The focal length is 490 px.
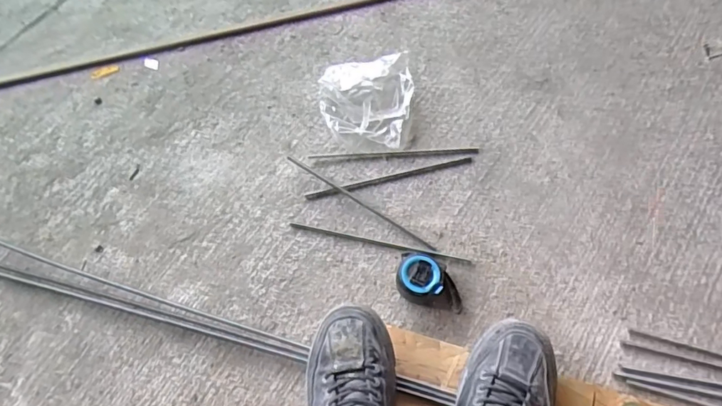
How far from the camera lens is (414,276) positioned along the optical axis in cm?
62.1

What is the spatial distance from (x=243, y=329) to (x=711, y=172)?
2.357 feet

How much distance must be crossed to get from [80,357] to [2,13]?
688 mm

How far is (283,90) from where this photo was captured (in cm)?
81.3

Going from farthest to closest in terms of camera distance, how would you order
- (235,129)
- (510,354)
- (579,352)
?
(235,129)
(579,352)
(510,354)

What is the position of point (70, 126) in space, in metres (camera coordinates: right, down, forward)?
(-0.467, -0.123, 0.783)

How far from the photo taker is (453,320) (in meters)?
0.637

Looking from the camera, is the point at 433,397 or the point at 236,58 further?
the point at 236,58

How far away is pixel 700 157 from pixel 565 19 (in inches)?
13.17

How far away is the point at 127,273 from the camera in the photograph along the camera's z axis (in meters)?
0.677

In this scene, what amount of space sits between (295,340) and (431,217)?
0.837ft

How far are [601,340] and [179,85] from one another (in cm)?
75.3

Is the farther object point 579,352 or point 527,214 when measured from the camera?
point 527,214

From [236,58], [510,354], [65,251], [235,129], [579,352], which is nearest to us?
[510,354]

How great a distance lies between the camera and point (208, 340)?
24.80 inches

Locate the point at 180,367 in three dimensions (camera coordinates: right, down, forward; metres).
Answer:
(-0.229, 0.208, 0.616)

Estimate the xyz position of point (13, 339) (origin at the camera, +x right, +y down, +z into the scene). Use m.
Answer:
(-0.460, 0.181, 0.645)

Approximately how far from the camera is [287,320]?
2.096 feet

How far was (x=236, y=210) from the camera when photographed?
2.355ft

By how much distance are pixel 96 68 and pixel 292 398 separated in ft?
2.133

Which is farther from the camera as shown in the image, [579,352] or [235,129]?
[235,129]

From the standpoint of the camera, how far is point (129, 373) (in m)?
0.616

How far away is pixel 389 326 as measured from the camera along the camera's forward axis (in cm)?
62.0
